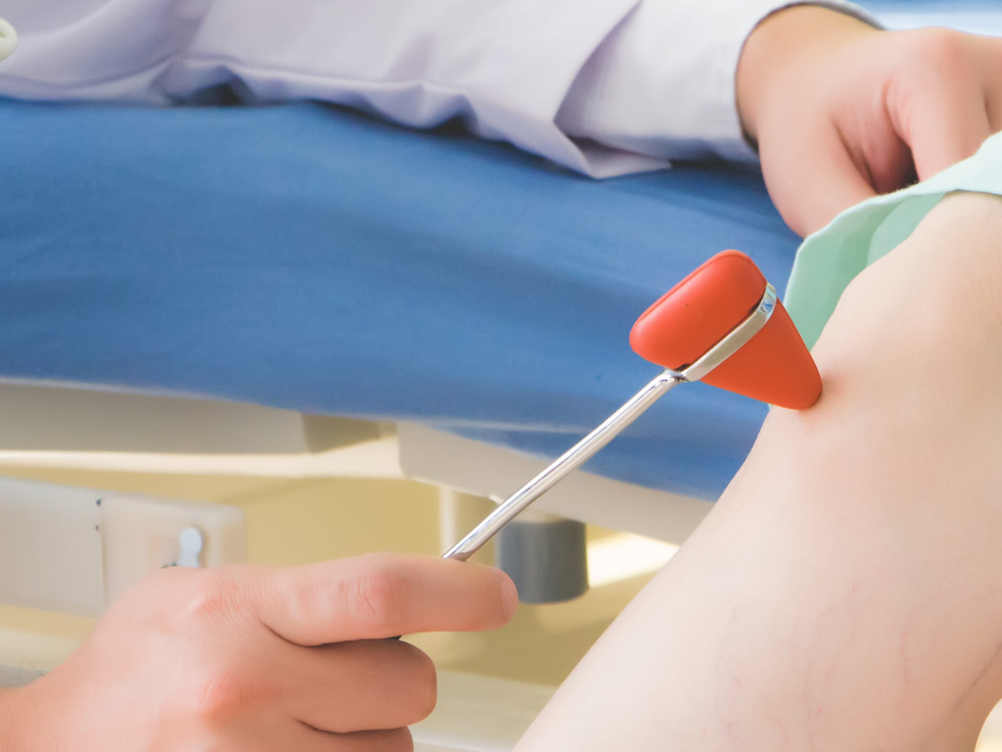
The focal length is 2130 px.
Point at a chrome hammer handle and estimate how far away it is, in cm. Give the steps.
Pixel: (613, 426)
Opposite edges: (446, 555), (777, 298)
Size in the image = √((777 - 446)² + (555 - 298)²) = 419 px
True size ≈ 13.0 cm
Depth = focal length · true size / size in the image = 2130 · 13.0 / 419 = 66.1 cm
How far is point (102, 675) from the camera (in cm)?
88.6
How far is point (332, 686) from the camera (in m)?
0.80
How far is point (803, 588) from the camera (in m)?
0.63
